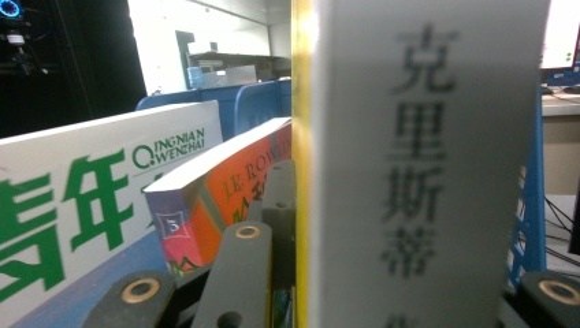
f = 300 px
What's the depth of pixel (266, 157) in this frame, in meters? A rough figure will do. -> Close to 0.18 meters.
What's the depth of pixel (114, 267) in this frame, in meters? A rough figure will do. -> Close to 0.17 meters.
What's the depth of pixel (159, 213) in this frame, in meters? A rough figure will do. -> Close to 0.11 meters.
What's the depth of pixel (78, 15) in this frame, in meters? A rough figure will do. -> Close to 1.20 meters.
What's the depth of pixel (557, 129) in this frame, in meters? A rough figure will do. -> Close to 1.16 meters.
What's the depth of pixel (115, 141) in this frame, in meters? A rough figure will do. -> Close to 0.17 meters.
